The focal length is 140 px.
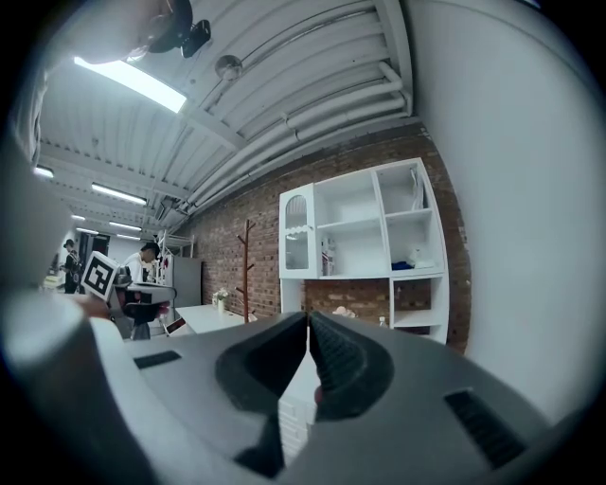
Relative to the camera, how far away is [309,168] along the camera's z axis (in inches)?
56.35

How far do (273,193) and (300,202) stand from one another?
786 millimetres

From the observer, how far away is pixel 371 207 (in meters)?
0.978

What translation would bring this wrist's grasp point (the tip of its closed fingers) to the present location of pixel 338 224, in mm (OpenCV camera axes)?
(193, -159, 736)

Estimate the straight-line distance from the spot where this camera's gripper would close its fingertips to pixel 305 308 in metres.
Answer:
1.222

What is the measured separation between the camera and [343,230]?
97.5 cm

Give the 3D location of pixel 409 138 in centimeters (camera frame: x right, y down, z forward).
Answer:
(91.0, -91.8, 94.8)

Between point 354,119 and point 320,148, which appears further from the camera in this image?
point 320,148

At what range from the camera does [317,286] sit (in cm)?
117.7

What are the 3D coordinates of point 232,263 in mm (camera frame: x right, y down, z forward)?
(-1038, 308, 1832)

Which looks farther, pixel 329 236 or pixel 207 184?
pixel 207 184

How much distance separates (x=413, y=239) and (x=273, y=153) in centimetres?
152.2

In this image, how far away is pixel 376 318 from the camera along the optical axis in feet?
2.974

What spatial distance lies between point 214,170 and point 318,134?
1.929 meters

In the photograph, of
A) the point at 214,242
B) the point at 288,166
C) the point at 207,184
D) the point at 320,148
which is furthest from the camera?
the point at 214,242

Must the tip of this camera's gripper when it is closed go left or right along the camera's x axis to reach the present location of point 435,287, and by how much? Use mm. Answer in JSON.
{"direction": "right", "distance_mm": 729}

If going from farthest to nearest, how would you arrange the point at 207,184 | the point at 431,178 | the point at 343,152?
the point at 207,184 → the point at 343,152 → the point at 431,178

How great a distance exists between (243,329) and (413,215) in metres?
0.889

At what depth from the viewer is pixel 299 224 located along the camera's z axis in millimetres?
967

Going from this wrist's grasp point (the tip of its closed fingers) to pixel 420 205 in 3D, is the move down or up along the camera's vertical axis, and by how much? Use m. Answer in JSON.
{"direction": "up", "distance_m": 0.247}

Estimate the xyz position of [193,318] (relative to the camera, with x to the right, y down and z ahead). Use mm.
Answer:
(-1307, 887, 1265)

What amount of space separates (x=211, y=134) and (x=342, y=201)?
5.271 ft

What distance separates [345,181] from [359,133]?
0.790 m

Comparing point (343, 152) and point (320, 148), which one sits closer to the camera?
point (343, 152)

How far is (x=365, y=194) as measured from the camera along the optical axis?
3.327ft

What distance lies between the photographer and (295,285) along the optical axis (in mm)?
1126

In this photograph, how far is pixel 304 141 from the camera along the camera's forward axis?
129.7cm
